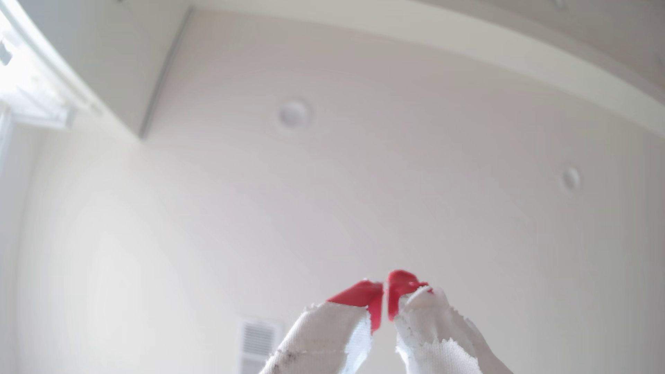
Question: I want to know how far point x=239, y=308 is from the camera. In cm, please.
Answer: 71.6 cm.

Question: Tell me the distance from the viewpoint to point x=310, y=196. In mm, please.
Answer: 762 mm.

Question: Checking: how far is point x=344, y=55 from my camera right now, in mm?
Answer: 813 mm.

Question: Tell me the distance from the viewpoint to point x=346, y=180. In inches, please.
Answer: 30.5 in.

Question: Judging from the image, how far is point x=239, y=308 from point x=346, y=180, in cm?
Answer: 30.3 cm.

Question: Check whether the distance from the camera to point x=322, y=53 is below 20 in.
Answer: Nope.

